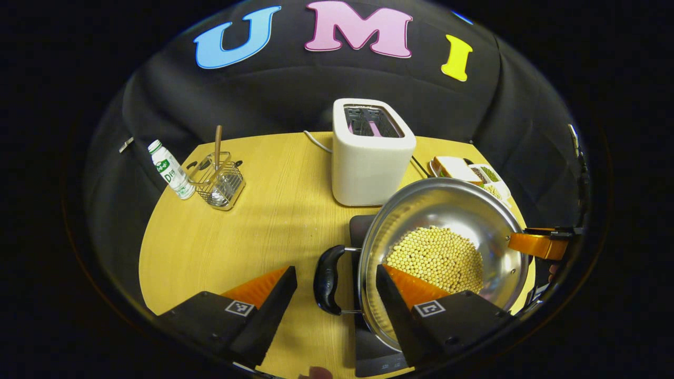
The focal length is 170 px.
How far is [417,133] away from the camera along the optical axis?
0.584 metres

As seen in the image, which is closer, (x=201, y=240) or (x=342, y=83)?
(x=201, y=240)

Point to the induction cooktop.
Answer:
(363,231)

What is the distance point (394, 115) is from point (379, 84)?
32.9cm

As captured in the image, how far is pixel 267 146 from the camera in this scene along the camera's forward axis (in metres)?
0.489

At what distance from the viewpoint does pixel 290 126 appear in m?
0.575

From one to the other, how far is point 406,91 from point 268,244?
64.5cm

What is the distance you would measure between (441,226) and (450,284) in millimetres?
107

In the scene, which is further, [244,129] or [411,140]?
[244,129]

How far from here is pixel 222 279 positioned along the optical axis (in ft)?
0.709

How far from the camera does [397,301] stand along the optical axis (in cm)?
8.1

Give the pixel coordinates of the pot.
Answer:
[448,247]

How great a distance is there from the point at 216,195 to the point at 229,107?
0.428 m

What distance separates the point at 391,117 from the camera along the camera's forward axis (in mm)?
253

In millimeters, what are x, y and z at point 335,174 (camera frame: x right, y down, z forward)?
(0, -36, 283)

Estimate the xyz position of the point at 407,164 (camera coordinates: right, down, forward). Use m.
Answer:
(0.107, -0.049, 0.232)

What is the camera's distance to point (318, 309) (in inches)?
7.81

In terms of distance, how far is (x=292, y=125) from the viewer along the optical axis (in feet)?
1.878

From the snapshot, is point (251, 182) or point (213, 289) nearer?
point (213, 289)
